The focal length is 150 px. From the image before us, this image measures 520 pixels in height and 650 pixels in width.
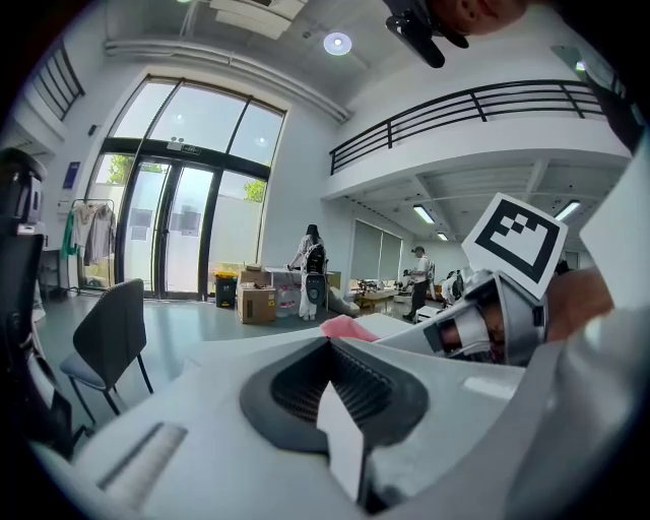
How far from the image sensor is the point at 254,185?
8.395 ft

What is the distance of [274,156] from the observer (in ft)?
8.366

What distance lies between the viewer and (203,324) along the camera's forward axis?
153.7 cm

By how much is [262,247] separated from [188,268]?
4.316 ft

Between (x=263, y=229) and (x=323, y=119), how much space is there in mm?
3113

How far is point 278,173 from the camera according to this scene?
8.426ft

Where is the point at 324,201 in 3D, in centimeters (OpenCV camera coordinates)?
(-5.1, -132.9, 321.5)

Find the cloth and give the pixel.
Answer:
(349, 328)

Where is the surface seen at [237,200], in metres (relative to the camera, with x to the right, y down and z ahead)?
(-1.605, -1.109, 2.415)

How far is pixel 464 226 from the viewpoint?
11.946ft

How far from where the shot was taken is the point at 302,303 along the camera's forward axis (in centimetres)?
221.1

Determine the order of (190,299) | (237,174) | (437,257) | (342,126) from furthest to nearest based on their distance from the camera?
(437,257) > (342,126) > (237,174) > (190,299)

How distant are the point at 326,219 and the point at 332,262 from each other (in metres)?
0.969

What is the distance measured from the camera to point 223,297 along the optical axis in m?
2.136

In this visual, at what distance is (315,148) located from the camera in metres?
2.931

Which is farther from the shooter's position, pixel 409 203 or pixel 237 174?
pixel 409 203

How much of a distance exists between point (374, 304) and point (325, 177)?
3.232m

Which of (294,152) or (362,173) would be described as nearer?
(362,173)
